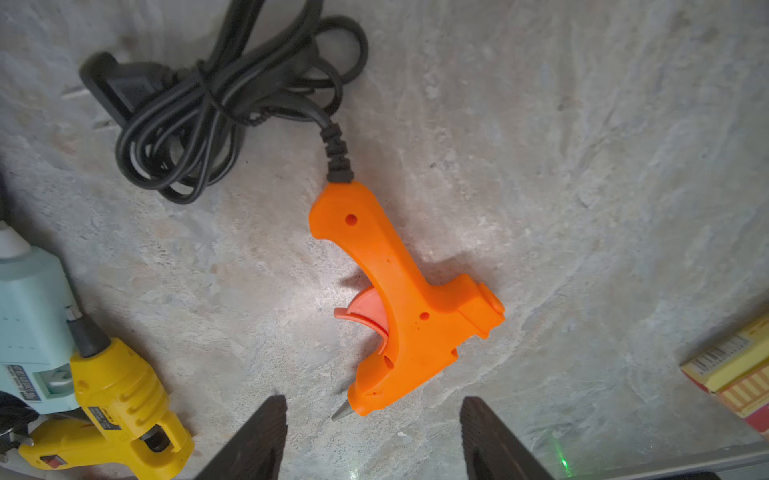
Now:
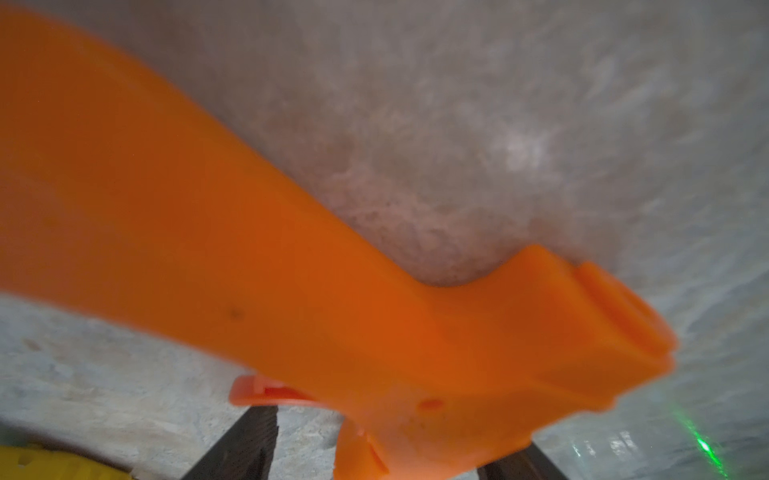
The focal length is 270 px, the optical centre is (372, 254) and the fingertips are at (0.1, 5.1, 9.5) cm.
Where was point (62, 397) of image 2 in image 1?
[191, 309]
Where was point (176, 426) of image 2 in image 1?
[243, 349]
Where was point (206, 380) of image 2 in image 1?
[290, 313]
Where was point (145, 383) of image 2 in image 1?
[252, 308]
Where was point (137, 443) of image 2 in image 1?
[201, 363]
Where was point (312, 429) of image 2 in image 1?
[328, 368]
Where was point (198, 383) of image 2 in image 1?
[283, 315]
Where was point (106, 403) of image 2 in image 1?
[215, 320]
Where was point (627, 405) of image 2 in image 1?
[502, 379]
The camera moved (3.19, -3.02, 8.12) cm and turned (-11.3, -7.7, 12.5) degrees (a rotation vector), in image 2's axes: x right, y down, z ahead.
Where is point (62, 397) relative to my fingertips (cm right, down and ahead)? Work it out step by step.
In image 1: (191, 309)
Lens distortion: small
Without the rotation = (191, 309) rotated by (11.3, 7.7, -12.5) degrees = (253, 284)
Parallax in x = 253 − 62 = 191 px
Pixels from centre = 253 − 372 = -119 px
Depth = (focal length × move right − pixels from centre × move ahead) / parallax = (270 × 3.19 − (-119) × 8.12) / 191 = (861.3 − (-966.28)) / 191 = 1827.58 / 191 = 9.6 cm
Right of the camera ≈ -11.1 cm
Down from the camera ≈ 4.7 cm
Offset = (right, down, depth) − fingertips = (-11.1, 4.7, 9.6) − (0.1, 5.1, 9.5) = (-11.2, -0.4, 0.1) cm
If I closed now, would that point be between the fingertips? no
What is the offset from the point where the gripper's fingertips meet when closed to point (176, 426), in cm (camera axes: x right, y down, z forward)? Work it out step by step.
In image 1: (243, 349)
Lens distortion: small
Without the rotation = (243, 349) rotated by (11.3, 7.7, -12.5) degrees = (306, 309)
Parallax in x = 306 − 176 = 130 px
Pixels from centre = 306 − 372 = -66 px
Depth = (focal length × move right − pixels from centre × move ahead) / parallax = (270 × 3.19 − (-66) × 8.12) / 130 = (861.3 − (-535.92)) / 130 = 1397.22 / 130 = 10.7 cm
Right of the camera ≈ -7.8 cm
Down from the camera ≈ 6.3 cm
Offset = (right, down, depth) − fingertips = (-7.8, 6.3, 10.7) − (0.1, 5.1, 9.5) = (-7.9, 1.2, 1.2) cm
If I closed now, would that point be between the fingertips? no
